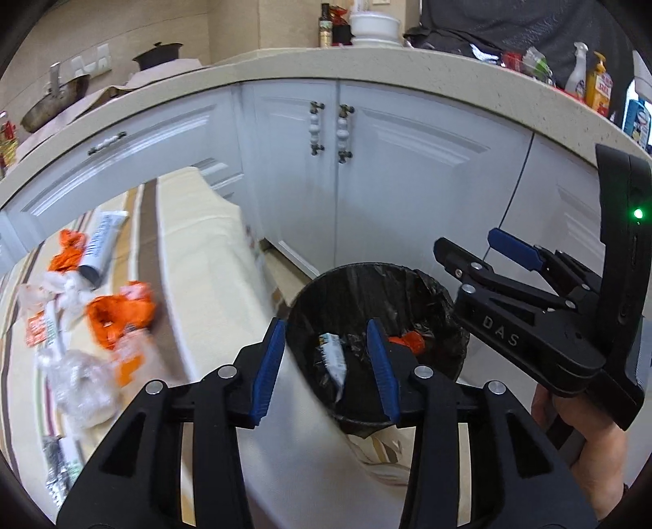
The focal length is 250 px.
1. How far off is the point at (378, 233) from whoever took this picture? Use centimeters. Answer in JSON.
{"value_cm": 51.5}
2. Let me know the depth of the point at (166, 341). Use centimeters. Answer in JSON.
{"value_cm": 14.1}
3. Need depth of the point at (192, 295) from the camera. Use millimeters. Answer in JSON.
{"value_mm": 170}
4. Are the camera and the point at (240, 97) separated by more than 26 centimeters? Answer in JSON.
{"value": true}
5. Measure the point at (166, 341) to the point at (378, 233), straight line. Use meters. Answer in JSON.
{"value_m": 0.448}
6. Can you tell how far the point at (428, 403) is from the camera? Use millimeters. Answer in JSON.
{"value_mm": 62}
